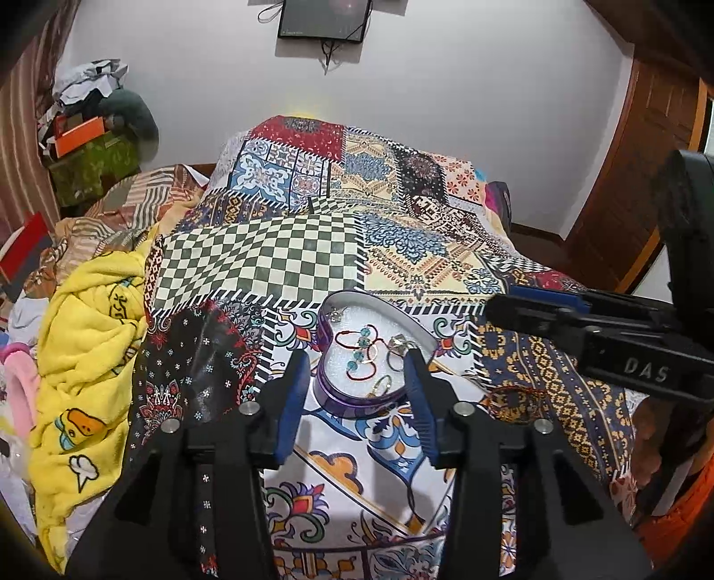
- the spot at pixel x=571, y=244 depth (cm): 168.6
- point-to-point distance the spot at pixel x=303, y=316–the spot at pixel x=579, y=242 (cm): 226.0
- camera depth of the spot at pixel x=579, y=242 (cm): 159.1
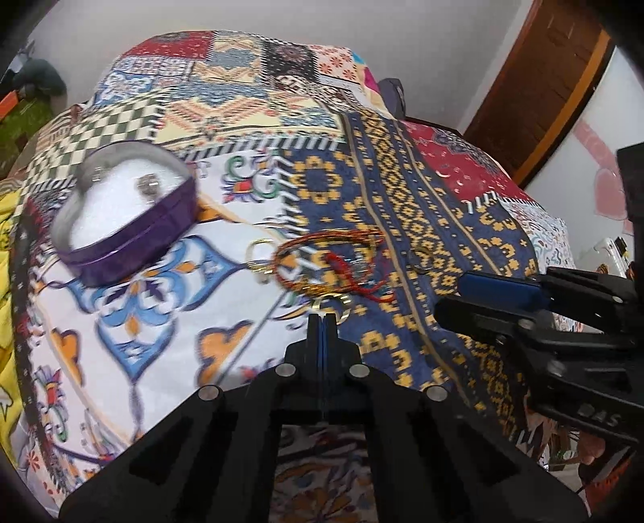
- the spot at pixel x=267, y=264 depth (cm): 13.9
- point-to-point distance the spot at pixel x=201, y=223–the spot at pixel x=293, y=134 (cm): 10.5
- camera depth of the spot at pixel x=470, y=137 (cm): 163.0
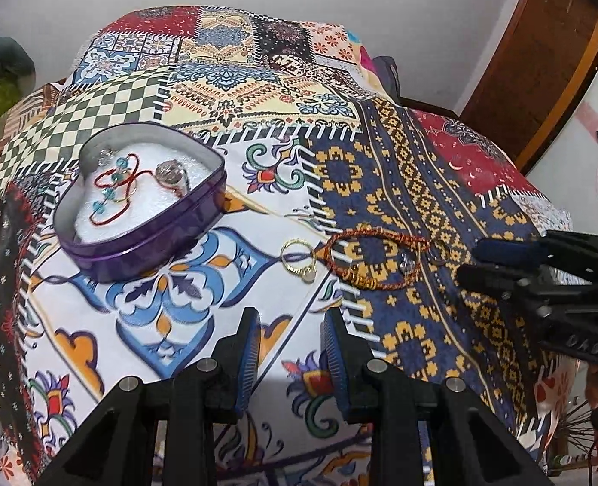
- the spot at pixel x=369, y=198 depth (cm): 20.3
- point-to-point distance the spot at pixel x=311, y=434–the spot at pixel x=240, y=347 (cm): 5.5
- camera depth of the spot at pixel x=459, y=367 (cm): 12.7
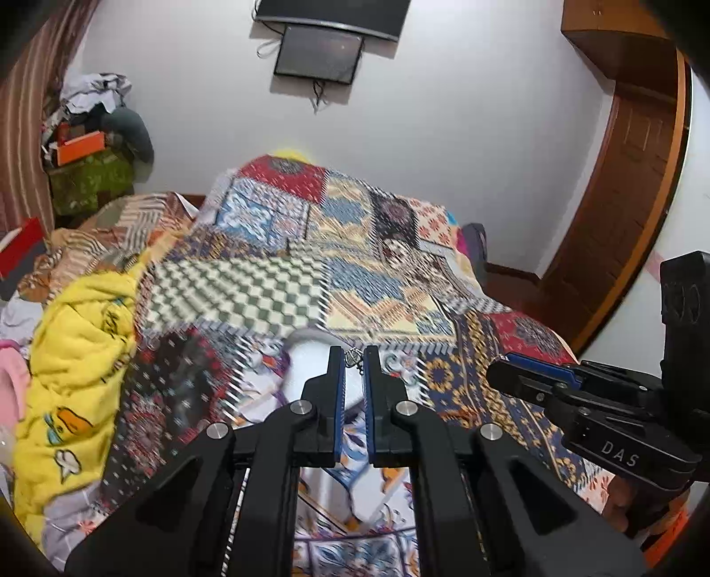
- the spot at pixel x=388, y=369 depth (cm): 30.1
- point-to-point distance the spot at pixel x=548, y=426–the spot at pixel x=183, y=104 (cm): 182.9
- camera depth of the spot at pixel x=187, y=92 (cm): 98.0
